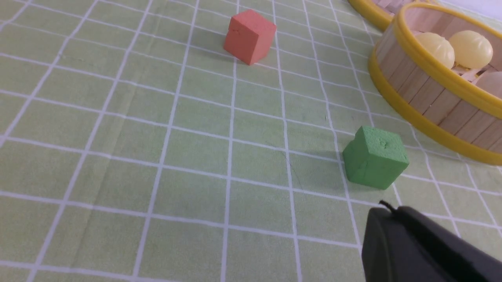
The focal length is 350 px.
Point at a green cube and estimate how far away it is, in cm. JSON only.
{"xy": [375, 158], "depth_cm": 26.8}
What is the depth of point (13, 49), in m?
0.27
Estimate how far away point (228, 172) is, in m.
0.25
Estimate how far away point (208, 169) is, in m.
0.25
